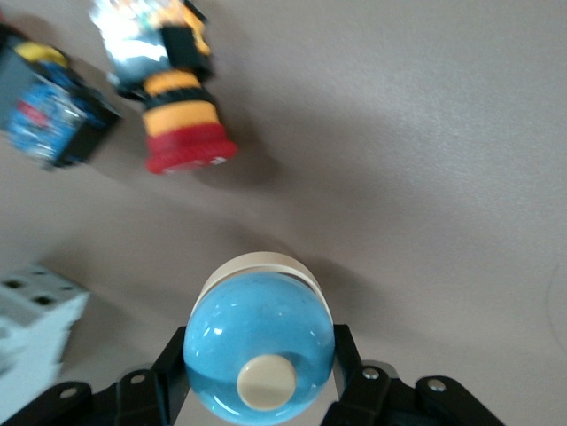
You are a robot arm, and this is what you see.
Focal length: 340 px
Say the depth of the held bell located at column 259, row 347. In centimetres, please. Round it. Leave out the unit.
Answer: 11
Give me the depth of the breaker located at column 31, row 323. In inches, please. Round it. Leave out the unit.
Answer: 6
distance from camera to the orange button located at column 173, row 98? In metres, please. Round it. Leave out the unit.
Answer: 0.13
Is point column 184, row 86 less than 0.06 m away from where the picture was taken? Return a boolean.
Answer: False
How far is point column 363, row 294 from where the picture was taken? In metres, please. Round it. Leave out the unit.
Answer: 0.17
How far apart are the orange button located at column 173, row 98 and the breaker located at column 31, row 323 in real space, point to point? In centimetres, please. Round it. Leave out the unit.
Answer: 12
